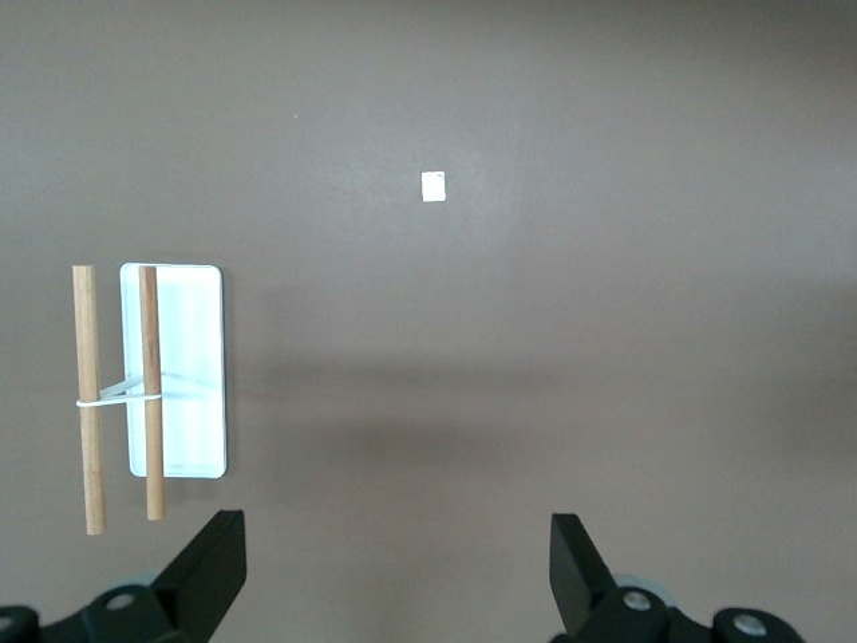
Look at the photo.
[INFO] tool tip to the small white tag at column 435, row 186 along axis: 0.409 m
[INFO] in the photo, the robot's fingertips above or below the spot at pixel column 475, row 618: Above
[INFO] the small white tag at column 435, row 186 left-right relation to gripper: Right
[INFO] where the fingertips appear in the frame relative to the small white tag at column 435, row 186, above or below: Below
